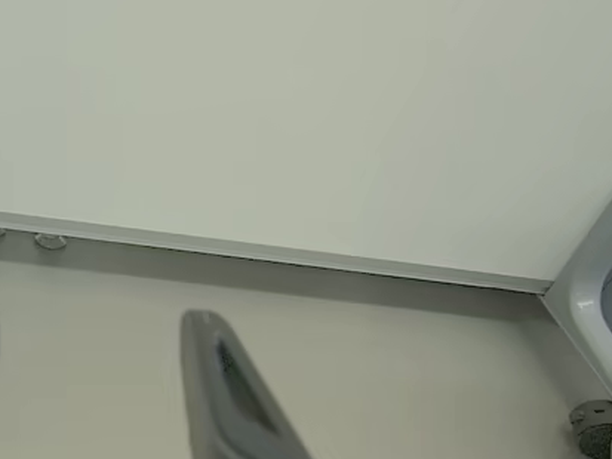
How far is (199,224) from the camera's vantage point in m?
0.778

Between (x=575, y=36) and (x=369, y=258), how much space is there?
281mm

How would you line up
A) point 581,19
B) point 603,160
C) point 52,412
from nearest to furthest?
point 52,412
point 581,19
point 603,160

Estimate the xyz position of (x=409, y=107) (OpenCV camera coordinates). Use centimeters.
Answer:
(9.2, -11.5, 75.9)

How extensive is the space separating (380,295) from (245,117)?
0.334m

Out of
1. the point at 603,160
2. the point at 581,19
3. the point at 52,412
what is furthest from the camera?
the point at 603,160

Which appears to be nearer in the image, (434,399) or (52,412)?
(52,412)

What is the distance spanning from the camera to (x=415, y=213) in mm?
841

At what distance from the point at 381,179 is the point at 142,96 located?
0.869 feet

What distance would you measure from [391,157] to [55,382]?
1.318ft

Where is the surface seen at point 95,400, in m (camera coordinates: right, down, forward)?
(-0.190, 0.161, 0.656)

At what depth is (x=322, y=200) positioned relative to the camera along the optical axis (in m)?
0.800

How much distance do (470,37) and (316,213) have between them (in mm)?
214

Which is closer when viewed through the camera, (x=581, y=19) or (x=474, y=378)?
(x=581, y=19)

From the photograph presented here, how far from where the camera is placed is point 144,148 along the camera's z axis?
706 mm

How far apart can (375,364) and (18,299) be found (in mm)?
395

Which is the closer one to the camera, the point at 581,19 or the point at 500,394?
the point at 581,19

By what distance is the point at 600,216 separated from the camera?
0.905m

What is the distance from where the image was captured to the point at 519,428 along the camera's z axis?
84.0 cm

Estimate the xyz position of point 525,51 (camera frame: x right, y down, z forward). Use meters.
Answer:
(0.188, -0.159, 0.756)

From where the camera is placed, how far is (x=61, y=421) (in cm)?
62.1

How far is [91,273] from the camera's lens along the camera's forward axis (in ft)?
2.624

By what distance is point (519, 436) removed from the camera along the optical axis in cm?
82.8
